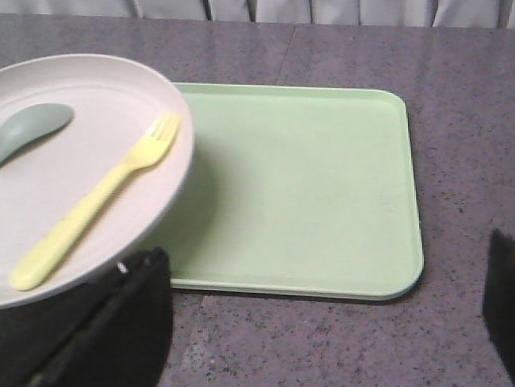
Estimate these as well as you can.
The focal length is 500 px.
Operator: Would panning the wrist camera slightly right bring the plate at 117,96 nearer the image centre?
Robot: no
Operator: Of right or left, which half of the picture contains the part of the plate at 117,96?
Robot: left
